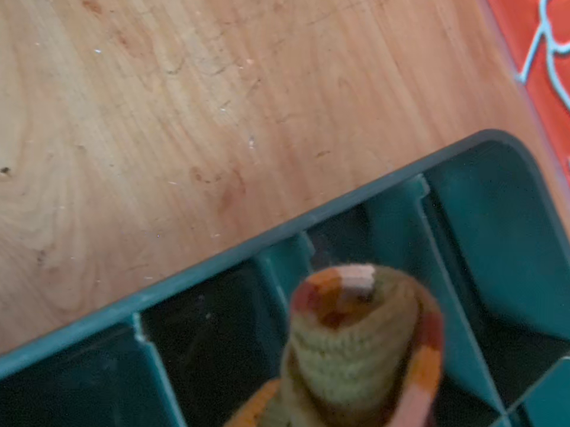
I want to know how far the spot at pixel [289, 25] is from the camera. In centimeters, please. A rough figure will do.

Approximately 25cm.

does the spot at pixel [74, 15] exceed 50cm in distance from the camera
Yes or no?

no

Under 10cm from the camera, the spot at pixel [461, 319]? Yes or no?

no

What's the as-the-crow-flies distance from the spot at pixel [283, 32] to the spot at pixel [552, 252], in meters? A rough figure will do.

Around 0.20m, point to point.

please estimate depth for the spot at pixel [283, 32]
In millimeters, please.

247mm from the camera.

